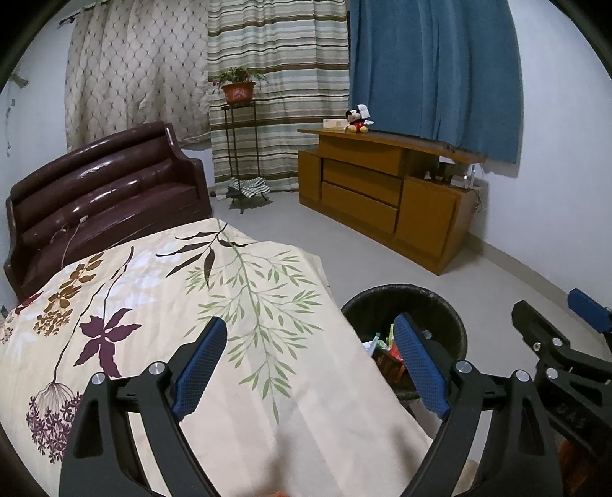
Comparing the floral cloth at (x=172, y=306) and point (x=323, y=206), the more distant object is point (x=323, y=206).
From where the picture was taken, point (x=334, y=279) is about 1243 millimetres away.
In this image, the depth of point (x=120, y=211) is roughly 1325 millimetres.
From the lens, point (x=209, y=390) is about 185 millimetres away.
